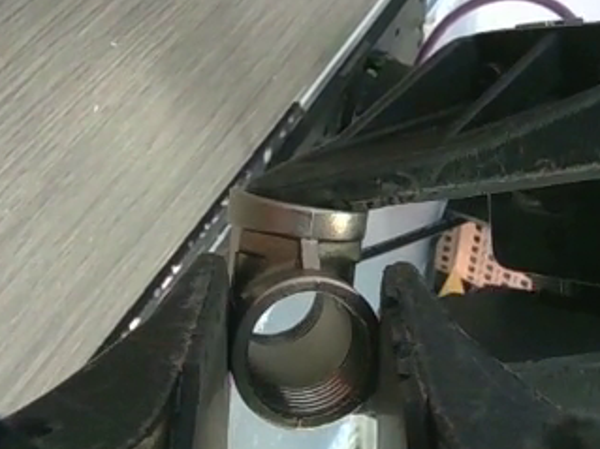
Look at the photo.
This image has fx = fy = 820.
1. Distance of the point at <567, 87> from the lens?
Approximately 17.2 cm.
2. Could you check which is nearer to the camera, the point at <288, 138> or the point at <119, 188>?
The point at <119, 188>.
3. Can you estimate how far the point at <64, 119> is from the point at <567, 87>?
Approximately 17.0 cm.
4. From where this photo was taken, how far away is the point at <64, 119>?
Approximately 27.3 cm.
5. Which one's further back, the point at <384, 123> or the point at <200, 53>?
The point at <200, 53>.
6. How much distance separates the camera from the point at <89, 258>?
Approximately 31.8 cm.
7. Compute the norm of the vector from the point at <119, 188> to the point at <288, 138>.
Approximately 14.8 cm.
